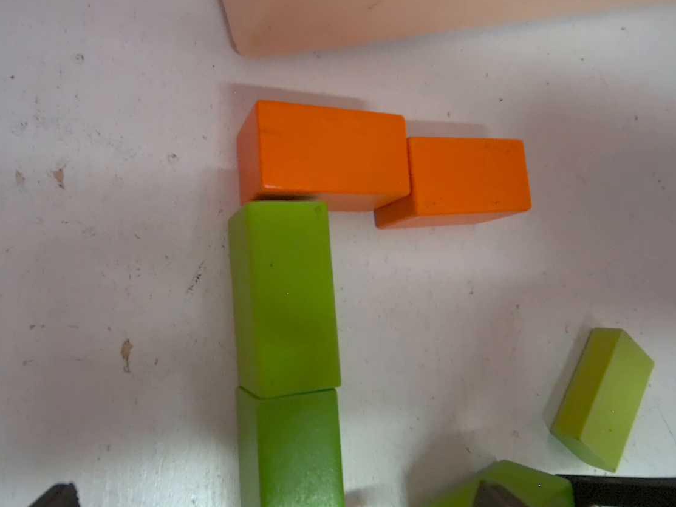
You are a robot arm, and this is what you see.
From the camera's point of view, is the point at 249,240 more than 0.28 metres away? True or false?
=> False
